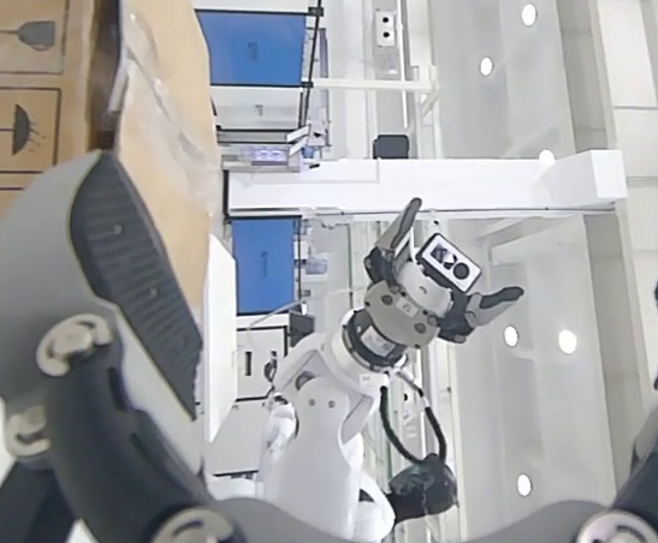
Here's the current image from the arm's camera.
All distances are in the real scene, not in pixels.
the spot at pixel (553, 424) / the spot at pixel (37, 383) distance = 6.60 m.
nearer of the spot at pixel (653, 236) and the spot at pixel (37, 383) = The spot at pixel (37, 383).
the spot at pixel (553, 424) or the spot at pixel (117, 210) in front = The spot at pixel (117, 210).
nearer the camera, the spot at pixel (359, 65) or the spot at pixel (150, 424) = The spot at pixel (150, 424).
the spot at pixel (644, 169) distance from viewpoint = 4.78 m.
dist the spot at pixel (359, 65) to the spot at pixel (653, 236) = 3.66 m.
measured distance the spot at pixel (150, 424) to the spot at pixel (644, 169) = 5.56 m.
